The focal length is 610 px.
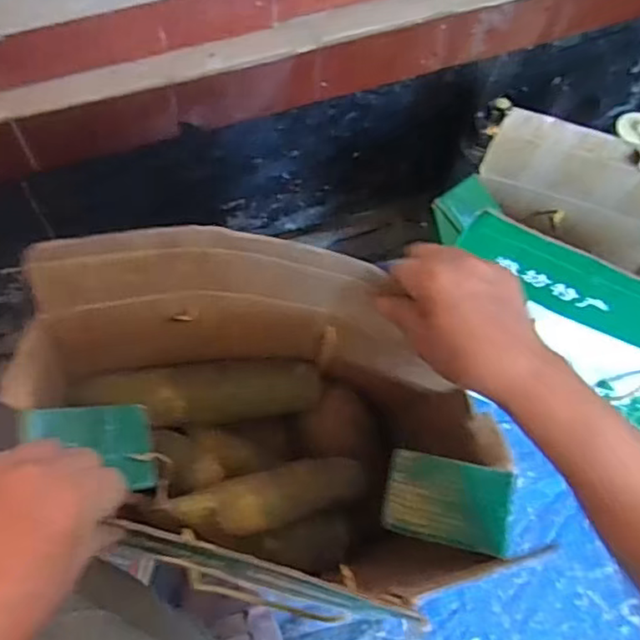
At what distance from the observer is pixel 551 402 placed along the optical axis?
34.6cm

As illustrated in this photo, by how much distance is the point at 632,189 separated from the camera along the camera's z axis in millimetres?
641

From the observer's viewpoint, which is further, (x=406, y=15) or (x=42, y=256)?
(x=406, y=15)

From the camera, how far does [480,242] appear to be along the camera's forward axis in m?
0.58

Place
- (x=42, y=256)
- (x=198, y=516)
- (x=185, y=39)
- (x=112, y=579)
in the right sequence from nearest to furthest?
(x=42, y=256)
(x=112, y=579)
(x=198, y=516)
(x=185, y=39)

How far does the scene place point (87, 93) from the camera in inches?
21.06

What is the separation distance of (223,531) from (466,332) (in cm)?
26.0

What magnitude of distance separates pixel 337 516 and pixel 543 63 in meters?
0.61

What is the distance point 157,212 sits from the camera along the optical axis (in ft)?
2.51

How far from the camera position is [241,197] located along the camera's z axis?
0.80 metres

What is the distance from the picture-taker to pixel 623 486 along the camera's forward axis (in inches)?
13.32

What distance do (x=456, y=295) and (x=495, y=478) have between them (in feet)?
0.60

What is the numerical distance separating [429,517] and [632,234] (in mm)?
403

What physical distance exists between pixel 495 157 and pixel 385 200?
269 millimetres

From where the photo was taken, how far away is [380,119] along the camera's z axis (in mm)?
763

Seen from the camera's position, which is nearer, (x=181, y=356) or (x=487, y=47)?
(x=181, y=356)

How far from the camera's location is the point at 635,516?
13.36 inches

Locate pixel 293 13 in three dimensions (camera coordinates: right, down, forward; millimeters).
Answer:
(-26, -296, 573)

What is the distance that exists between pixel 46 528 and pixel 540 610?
66.3 cm

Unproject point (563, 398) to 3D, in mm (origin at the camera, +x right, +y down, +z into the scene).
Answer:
(130, 41, 345)

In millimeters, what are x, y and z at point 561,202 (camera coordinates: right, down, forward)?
(262, -131, 685)

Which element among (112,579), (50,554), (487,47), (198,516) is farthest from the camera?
(487,47)

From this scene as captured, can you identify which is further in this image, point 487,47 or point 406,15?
point 487,47
